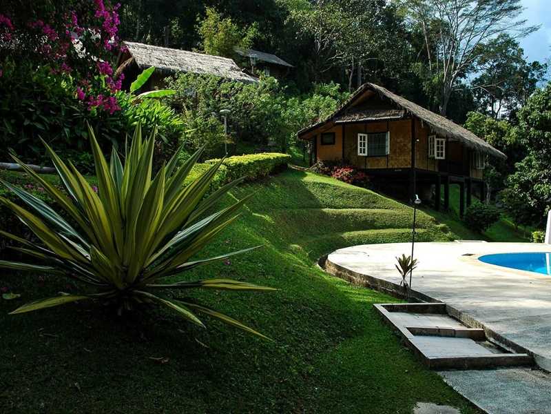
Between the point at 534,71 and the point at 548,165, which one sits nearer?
the point at 548,165

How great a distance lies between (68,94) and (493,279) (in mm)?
8107

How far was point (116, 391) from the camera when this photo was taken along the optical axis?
3123mm

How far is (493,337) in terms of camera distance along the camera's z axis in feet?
18.0

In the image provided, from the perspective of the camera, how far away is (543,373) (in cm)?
460

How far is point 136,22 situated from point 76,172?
4027 cm

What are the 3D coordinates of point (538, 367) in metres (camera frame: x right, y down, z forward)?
(2.48, 1.51, 4.74)

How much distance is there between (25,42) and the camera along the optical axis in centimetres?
564

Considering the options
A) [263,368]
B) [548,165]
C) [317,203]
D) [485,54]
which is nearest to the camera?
[263,368]

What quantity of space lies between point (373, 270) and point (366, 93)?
14.2 metres

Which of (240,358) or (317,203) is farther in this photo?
(317,203)

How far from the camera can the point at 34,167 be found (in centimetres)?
726

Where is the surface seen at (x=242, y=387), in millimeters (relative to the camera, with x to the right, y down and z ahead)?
(-237, 1303, 3643)

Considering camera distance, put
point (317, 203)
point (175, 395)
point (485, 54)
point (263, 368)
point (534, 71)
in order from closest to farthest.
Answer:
point (175, 395) → point (263, 368) → point (317, 203) → point (485, 54) → point (534, 71)

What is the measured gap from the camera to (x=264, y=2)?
3859 centimetres

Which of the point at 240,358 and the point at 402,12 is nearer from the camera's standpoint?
the point at 240,358

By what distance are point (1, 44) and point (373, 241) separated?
498 inches

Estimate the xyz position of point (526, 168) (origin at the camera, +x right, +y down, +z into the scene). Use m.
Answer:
(11.28, -1.72, 22.62)

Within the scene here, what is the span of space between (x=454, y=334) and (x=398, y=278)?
10.3 ft

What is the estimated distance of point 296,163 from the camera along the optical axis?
27.5m

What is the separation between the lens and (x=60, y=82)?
27.8 feet

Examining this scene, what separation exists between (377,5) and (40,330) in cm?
4274

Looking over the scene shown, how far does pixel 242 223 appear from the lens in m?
9.73
